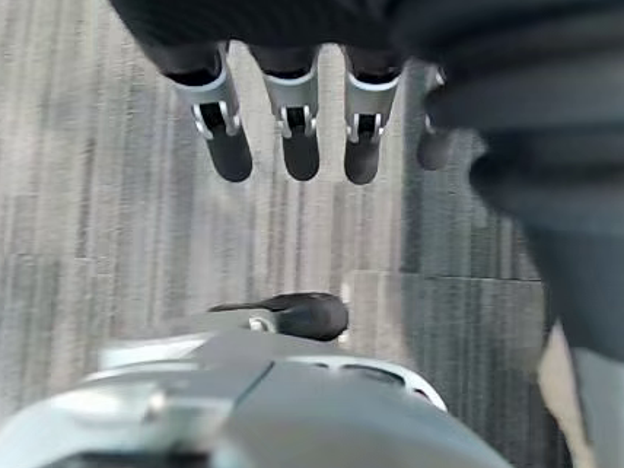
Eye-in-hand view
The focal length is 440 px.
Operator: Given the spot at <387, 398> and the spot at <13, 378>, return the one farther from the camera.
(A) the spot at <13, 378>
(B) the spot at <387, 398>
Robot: A
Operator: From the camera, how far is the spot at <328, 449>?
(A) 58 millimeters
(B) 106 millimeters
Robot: B
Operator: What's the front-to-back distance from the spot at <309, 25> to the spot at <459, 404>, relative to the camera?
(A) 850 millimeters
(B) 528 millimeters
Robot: B
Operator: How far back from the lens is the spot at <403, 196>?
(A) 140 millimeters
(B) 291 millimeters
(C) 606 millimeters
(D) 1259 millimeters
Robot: C
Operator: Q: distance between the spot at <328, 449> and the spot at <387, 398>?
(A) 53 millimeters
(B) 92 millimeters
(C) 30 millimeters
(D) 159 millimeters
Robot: C
